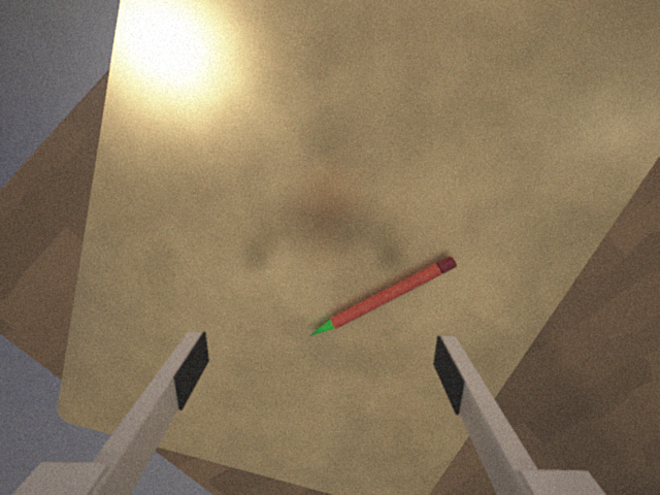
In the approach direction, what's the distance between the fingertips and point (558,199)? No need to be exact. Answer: Roughly 6 cm.
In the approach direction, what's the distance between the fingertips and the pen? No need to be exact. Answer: Roughly 5 cm.
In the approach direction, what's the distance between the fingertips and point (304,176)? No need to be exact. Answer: Roughly 6 cm.
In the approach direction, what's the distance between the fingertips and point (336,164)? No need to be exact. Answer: Roughly 6 cm.
